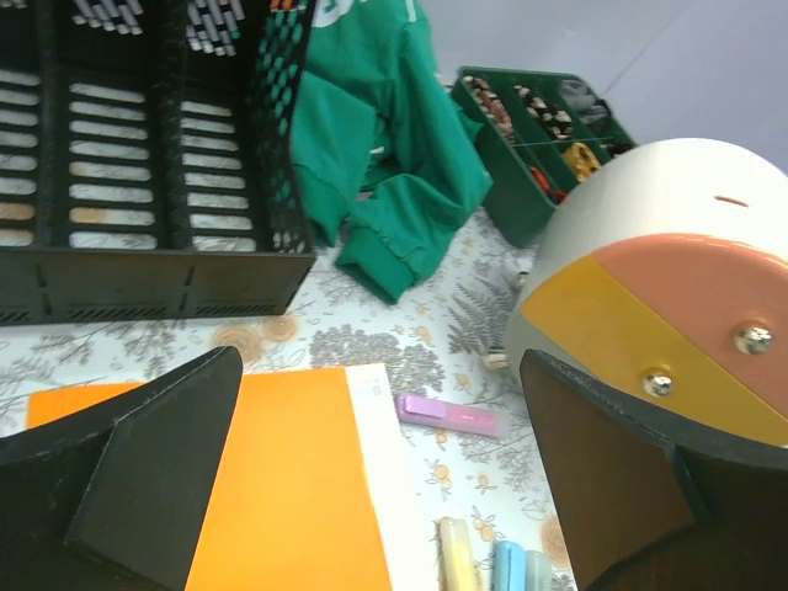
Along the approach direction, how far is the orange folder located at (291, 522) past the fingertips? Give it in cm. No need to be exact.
Approximately 1 centimetre.
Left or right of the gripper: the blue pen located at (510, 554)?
Right!
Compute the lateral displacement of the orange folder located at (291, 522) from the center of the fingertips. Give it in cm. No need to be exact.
About 6 centimetres left.
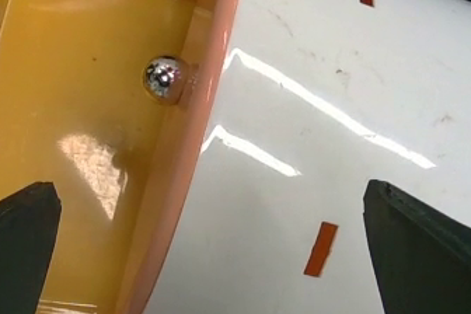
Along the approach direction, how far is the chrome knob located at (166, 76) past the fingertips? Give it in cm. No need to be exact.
Approximately 9 centimetres.
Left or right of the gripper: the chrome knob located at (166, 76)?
Left!
